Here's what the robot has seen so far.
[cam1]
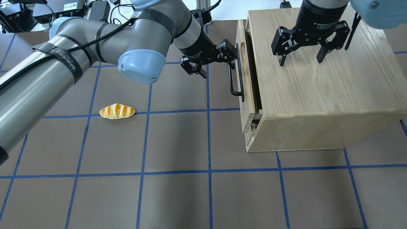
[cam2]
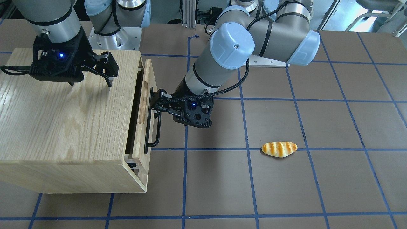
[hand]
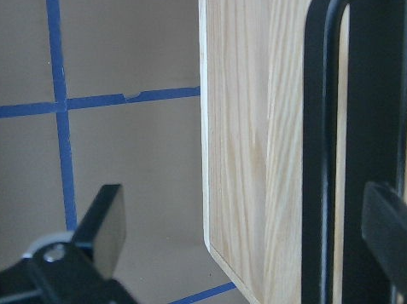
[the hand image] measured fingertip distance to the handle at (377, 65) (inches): 3.1
